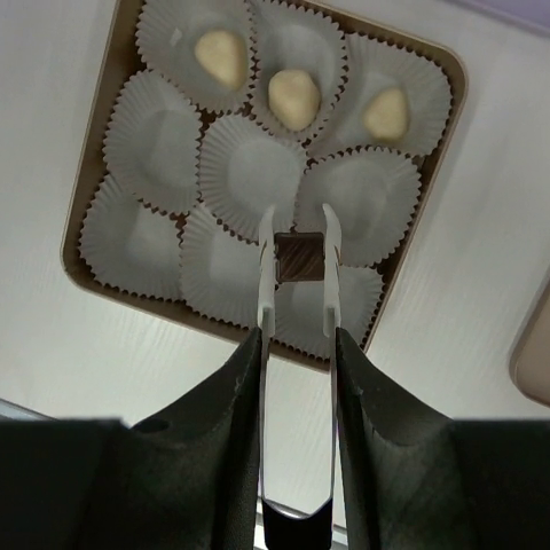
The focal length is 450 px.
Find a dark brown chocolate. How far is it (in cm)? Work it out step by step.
Pixel: (301, 257)
Endpoints: (276, 258), (323, 258)
Size in pixels = 323 − 276 = 47 px
Physical size ≈ 1.8 cm
Distance from the camera = focal length × physical size / size in pixels = 450 × 1.8 / 47 = 17.2 cm
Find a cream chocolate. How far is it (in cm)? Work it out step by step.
Pixel: (293, 97)
Endpoints: (294, 69), (294, 131)
Size in pixels = 131 − 69 = 62 px
Physical size ≈ 3.5 cm
Distance from the camera = focal length × physical size / size in pixels = 450 × 3.5 / 62 = 25.4 cm
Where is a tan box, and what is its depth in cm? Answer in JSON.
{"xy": [448, 80], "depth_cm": 25.0}
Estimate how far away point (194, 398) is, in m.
0.09
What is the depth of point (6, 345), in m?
0.33
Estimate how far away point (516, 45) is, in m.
0.27
